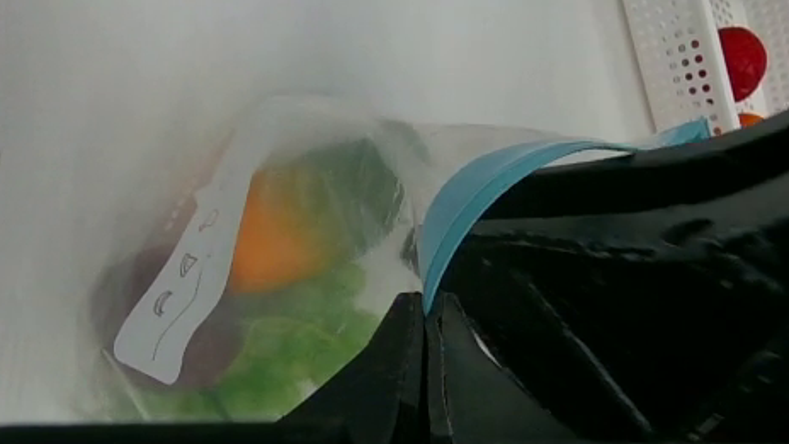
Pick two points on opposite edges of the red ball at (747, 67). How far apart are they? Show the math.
Real size ≈ 5.6 cm
Opposite edges: (738, 28), (753, 91)
Size in pixels = √((753 - 738)² + (91 - 28)²) = 65 px
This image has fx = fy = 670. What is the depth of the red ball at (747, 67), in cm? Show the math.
Depth = focal length · real size / size in pixels = 670 · 5.6 / 65 = 57.7 cm
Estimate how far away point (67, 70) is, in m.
0.308
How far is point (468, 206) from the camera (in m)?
0.153
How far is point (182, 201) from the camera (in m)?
0.336
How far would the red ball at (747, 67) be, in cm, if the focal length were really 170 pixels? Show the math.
Depth = focal length · real size / size in pixels = 170 · 5.6 / 65 = 14.6 cm
